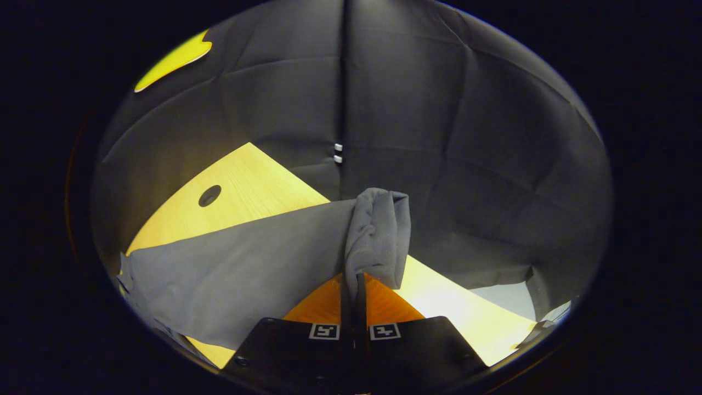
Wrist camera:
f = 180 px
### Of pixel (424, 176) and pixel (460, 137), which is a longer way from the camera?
pixel (424, 176)

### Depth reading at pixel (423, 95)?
approx. 0.344 m

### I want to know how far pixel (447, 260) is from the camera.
approx. 0.558 m

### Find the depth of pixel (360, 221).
approx. 0.163 m

